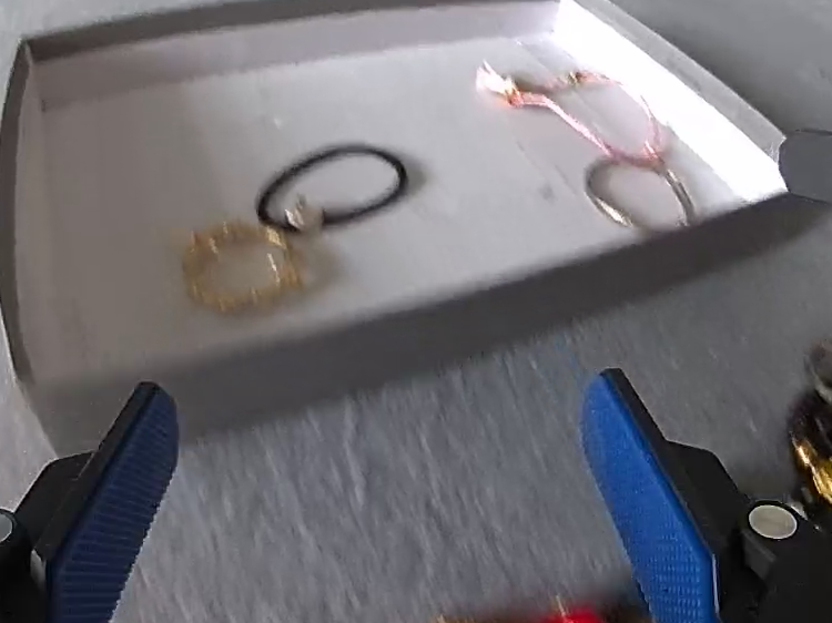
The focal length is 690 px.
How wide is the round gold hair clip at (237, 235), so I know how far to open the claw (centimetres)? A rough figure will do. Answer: 4 centimetres or so.
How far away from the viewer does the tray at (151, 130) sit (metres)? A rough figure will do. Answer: About 0.27 metres.
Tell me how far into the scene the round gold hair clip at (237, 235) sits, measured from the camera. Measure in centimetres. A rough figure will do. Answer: Approximately 22 centimetres.
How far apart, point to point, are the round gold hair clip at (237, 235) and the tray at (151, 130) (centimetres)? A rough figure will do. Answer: Straight line: 8 centimetres.
